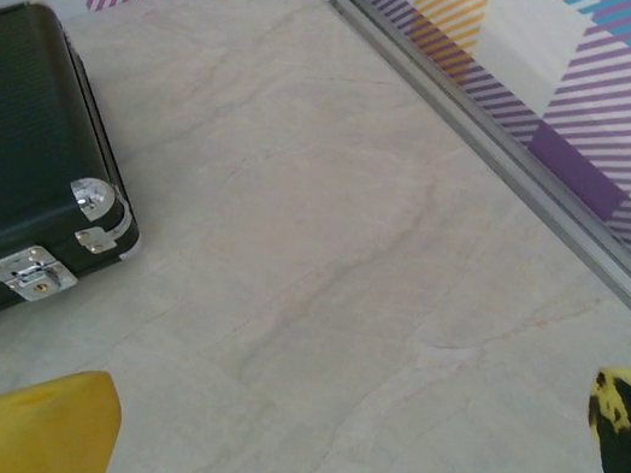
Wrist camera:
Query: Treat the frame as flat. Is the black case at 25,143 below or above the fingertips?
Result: above
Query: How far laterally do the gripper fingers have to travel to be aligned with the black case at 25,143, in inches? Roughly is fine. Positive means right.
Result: -7
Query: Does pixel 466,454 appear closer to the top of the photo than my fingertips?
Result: no
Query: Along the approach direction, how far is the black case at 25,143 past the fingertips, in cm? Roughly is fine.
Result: 17
